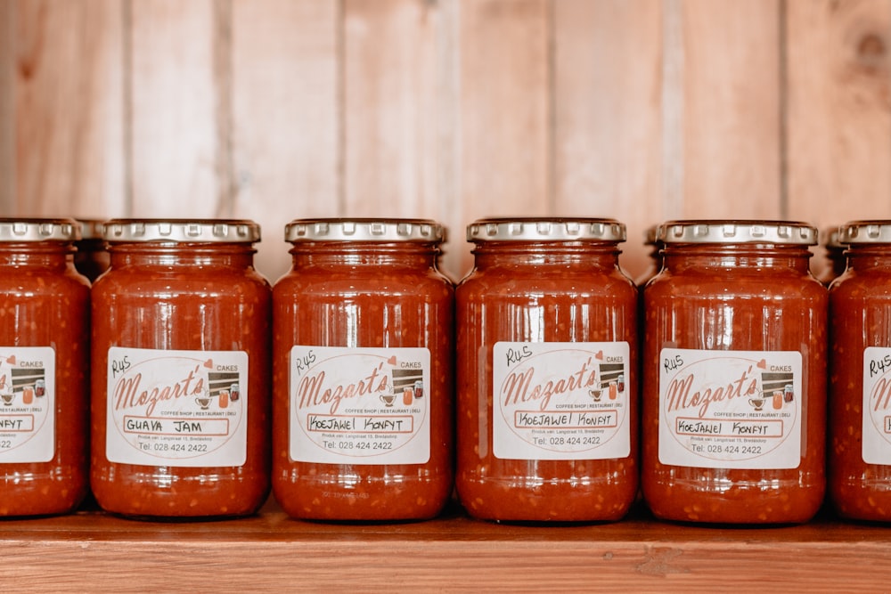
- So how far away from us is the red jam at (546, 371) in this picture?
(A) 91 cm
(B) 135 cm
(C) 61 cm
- C
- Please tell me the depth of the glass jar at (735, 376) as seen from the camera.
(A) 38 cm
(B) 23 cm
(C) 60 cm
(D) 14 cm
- C
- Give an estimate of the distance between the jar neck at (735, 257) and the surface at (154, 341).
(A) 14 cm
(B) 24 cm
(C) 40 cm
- B
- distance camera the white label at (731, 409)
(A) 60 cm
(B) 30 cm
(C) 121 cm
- A
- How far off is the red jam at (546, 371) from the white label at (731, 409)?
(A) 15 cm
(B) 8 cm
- B
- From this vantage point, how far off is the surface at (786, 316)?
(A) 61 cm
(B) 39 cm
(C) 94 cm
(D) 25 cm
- A
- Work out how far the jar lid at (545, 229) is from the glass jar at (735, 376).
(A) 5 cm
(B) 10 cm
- B
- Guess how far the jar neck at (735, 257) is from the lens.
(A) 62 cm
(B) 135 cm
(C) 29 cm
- A
